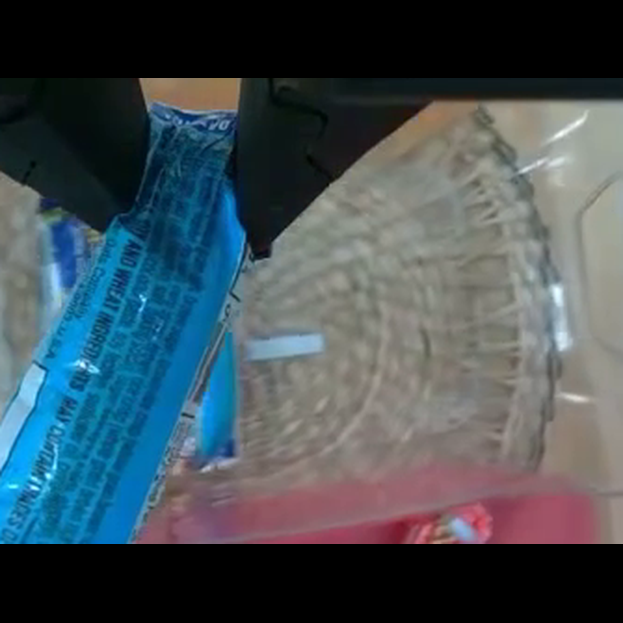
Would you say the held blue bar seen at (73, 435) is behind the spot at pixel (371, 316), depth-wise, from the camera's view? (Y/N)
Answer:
N
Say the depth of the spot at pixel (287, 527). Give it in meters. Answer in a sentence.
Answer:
The spot at pixel (287, 527) is at a depth of 0.257 m.
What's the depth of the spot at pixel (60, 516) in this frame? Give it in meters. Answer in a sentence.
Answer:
From the lens, the spot at pixel (60, 516) is about 0.076 m away.
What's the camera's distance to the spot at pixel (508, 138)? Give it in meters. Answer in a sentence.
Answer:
The depth of the spot at pixel (508, 138) is 0.359 m.
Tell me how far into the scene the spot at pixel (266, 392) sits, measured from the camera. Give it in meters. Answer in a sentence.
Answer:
From where the picture was taken, the spot at pixel (266, 392) is about 0.296 m away.
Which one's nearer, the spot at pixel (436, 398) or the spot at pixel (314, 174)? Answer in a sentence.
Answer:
Looking at the spot at pixel (436, 398) and the spot at pixel (314, 174), the camera sits closer to the spot at pixel (314, 174).
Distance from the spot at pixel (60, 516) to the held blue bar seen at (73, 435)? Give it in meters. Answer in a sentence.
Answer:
distance from the held blue bar seen at (73, 435) to the spot at pixel (60, 516) is roughly 0.011 m
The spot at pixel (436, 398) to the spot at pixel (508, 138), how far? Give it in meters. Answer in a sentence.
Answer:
The real-world distance between the spot at pixel (436, 398) and the spot at pixel (508, 138) is approximately 0.154 m.
